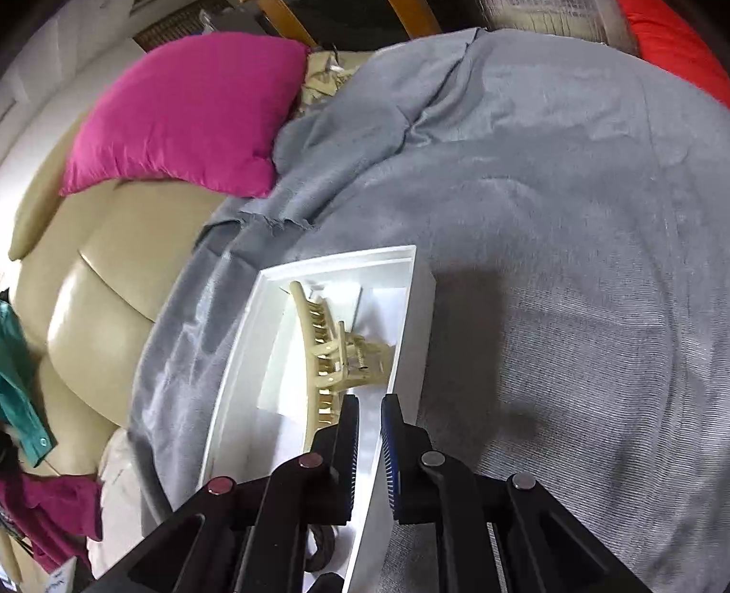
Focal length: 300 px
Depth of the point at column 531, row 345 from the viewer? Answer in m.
about 0.144 m
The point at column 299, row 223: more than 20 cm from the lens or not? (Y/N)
Y
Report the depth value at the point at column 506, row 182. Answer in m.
about 0.210 m
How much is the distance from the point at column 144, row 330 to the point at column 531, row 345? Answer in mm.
about 462 mm
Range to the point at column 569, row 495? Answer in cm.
about 9.2 cm
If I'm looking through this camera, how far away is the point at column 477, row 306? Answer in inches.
about 6.8 in
